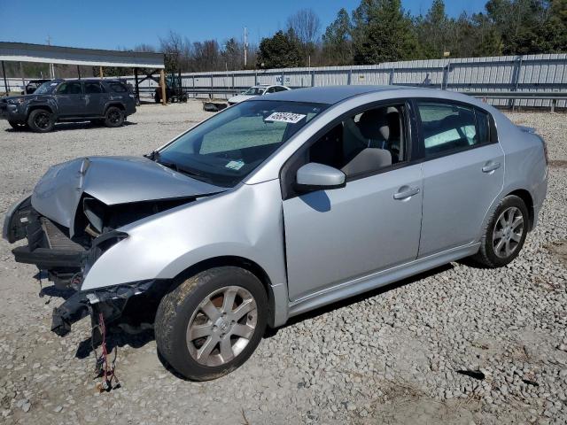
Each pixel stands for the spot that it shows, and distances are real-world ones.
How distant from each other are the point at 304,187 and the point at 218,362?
3.91 feet

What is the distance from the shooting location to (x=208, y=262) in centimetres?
273

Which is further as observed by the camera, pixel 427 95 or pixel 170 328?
pixel 427 95

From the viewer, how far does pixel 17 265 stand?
4.59m

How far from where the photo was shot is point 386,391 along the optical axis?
2779mm

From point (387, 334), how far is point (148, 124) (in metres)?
18.7

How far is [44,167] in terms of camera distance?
32.4 ft

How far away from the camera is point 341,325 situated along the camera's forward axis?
350 centimetres

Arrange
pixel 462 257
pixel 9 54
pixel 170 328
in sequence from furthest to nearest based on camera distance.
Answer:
1. pixel 9 54
2. pixel 462 257
3. pixel 170 328

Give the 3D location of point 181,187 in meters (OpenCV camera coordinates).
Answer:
(-0.64, -0.16, 2.92)

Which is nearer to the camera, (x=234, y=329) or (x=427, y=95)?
(x=234, y=329)

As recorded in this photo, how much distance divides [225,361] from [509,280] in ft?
9.15

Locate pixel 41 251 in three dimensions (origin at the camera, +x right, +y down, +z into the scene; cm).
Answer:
(-160, 25, 310)

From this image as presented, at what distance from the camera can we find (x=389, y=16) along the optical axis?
55.2 m

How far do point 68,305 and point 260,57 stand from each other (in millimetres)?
54947

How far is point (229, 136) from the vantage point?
13.6 ft

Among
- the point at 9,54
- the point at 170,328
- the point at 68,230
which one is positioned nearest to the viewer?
the point at 170,328

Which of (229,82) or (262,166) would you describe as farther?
(229,82)

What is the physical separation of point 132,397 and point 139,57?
3249 cm

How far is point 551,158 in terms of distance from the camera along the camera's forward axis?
1034 cm

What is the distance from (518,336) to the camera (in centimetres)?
334

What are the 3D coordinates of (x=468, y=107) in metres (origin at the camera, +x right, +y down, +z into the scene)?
(1.62, -0.92, 4.10)

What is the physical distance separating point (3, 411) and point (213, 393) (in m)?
1.15
